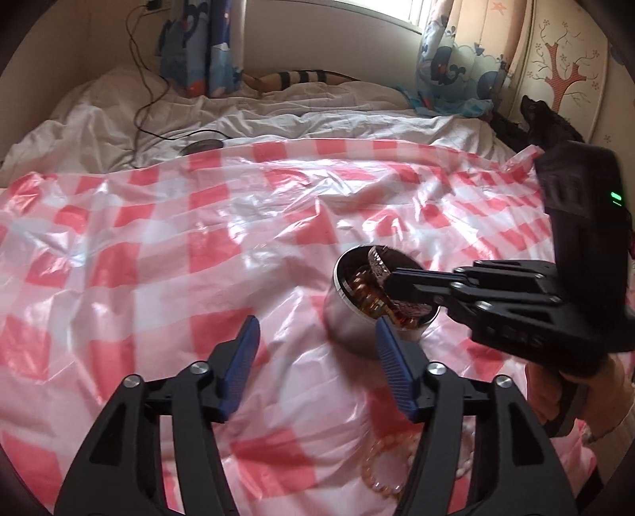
### Out of the spot at pixel [201, 394] and the spot at pixel [365, 60], which one is the farther away? Use a full sentence.
Of the pair the spot at pixel [201, 394] and the spot at pixel [365, 60], the one farther out is the spot at pixel [365, 60].

### What is the distance between the camera and the spot at pixel [405, 224]? Roughly is fine. Use a full sentence.
The spot at pixel [405, 224] is at a depth of 32 centimetres.

### Along the viewing direction, how far away is the spot at pixel [279, 306]? Roughly is fine. Use a full sentence.
In this image, the depth of the spot at pixel [279, 306] is roughly 21 centimetres.

### Distance of the spot at pixel [305, 303] from the lens? Roughly is fine. Use a full sentence.
The camera sees the spot at pixel [305, 303] at a depth of 22 centimetres.

### depth from camera for the spot at pixel [452, 159]
Roughly is fine. Use a full sentence.
The distance from the camera to the spot at pixel [452, 159] is 50 centimetres.

### What is the depth value of the spot at pixel [206, 205]? Roughly is fine. Use a full sentence.
Judging by eye, the spot at pixel [206, 205] is 28 centimetres from the camera.

